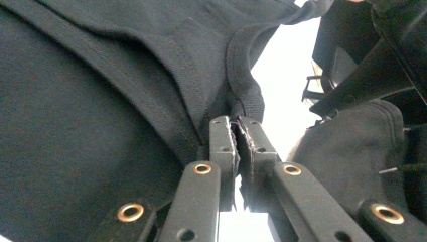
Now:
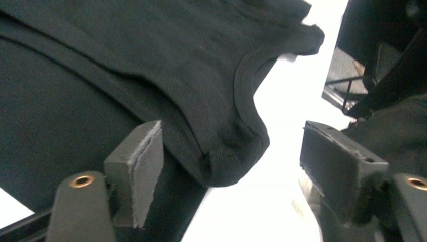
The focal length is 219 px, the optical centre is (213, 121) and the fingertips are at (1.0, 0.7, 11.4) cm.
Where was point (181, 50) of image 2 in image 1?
[170, 16]
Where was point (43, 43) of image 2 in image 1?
out of view
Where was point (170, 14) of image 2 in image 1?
out of view
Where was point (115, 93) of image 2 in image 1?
[93, 59]
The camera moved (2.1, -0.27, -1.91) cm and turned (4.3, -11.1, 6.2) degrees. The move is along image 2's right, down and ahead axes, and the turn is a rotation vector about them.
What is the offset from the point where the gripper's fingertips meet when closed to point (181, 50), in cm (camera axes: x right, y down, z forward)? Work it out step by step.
Same point in image 1: (170, 16)
Lens distortion: small
Corrected for the turn = (170, 16) rotated by (-4.3, 11.1, -6.2) degrees = (204, 40)
Parallax in x = 204 - 181 = 23 px
Pixels from centre = 204 - 213 = -9 px
Depth = (focal length · move right - pixels from centre · move ahead) / parallax = (219 · 2.1 - (-9) · (-1.91)) / 23 = (459.9 - 17.19) / 23 = 442.71 / 23 = 19.2 cm
Right of the camera = (x - centre x) · depth / focal length = (181 - 213) · 19.2 / 219 = -2.8 cm
Down from the camera = (y - centre y) · depth / focal length = (50 - 121) · 19.2 / 219 = -6.2 cm
From the fingertips = (right, down, depth) - fingertips = (-2.8, -6.2, 19.2) - (1.0, 0.7, 11.4) = (-3.8, -6.9, 7.8) cm
Between the fingers? no
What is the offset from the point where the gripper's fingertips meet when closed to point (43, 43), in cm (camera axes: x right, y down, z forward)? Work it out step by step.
Same point in image 1: out of view, so can't triangulate
Estimated depth ≈ 14.7 cm
Right of the camera = (x - centre x) · depth / focal length = (43 - 213) · 14.7 / 219 = -11.4 cm
Down from the camera = (y - centre y) · depth / focal length = (43 - 121) · 14.7 / 219 = -5.2 cm
From the fingertips = (right, down, depth) - fingertips = (-11.4, -5.2, 14.7) - (1.0, 0.7, 11.4) = (-12.4, -5.9, 3.3) cm
Between the fingers? no
